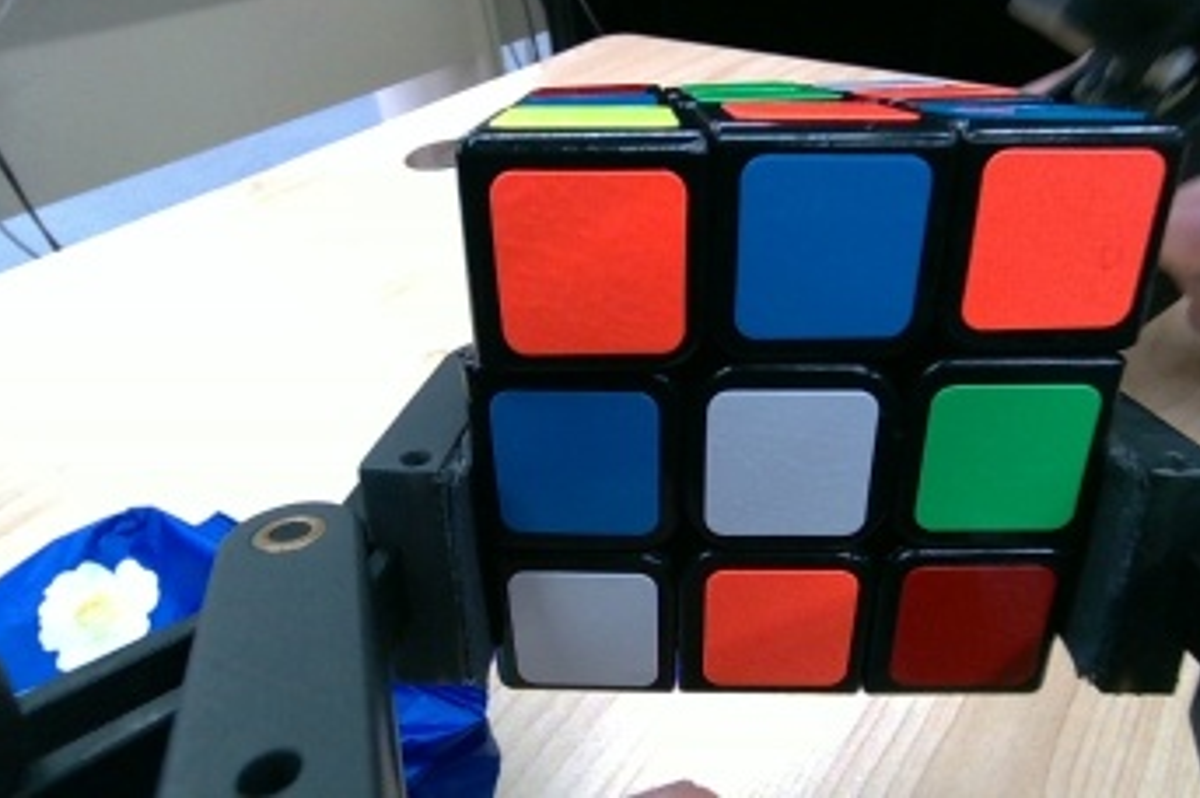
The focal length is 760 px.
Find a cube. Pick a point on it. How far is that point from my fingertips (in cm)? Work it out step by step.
Where the fingertips would meet: pixel (742, 391), depth ≈ 11.2 cm
Cube: pixel (809, 407), depth ≈ 7.4 cm
Forward = object depth - fingertip depth = 7.4 - 11.2 = -3.8 cm
Right of the fingertips ≈ 0.3 cm
Down from the fingertips ≈ 0.1 cm
Total distance = sqrt(forward^2 + right^2 + down^2) = sqrt((-3.8)^2 + 0.3^2 + 0.1^2) = 3.8 cm
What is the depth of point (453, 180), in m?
0.42
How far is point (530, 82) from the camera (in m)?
0.55
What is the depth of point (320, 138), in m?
1.58
